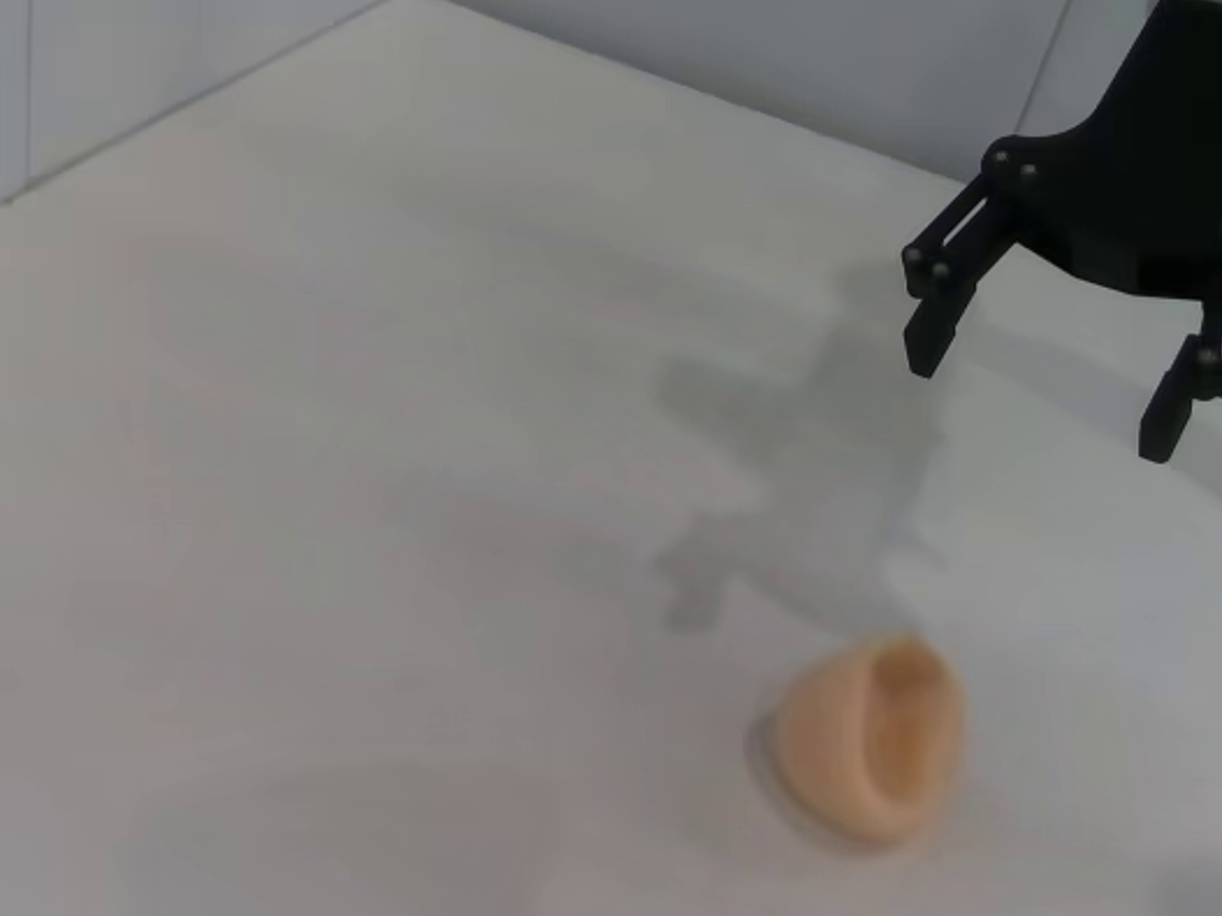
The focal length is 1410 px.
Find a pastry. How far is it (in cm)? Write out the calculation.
Location: (868, 738)
Edge pixels: (787, 690), (955, 774)
Size in pixels = sqrt((955 - 787)^2 + (774 - 690)^2) = 188 px
Physical size: about 5.7 cm
Depth = focal length * physical size / size in pixels = 1410 * 5.7 / 188 = 42.8 cm
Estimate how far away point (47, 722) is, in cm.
38.3
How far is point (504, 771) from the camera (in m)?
0.409
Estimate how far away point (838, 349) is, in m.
0.661
